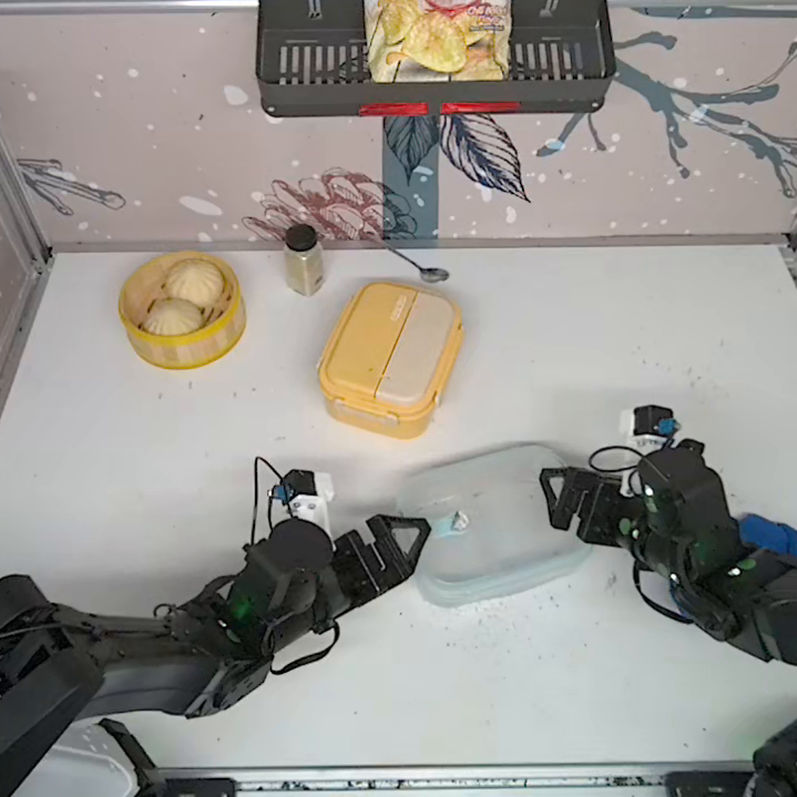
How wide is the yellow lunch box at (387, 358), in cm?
16.4
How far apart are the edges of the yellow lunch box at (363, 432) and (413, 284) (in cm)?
21.2
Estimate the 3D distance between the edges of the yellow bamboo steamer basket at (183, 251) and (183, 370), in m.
0.172
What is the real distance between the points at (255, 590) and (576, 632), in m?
0.383
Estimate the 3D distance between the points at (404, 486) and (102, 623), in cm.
46.5
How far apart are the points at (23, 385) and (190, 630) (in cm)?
58.8
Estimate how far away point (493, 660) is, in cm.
85.2
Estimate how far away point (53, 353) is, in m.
1.110
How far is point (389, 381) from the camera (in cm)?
97.7
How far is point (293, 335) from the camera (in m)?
1.146
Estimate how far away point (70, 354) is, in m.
1.099
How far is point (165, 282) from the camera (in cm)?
113.4
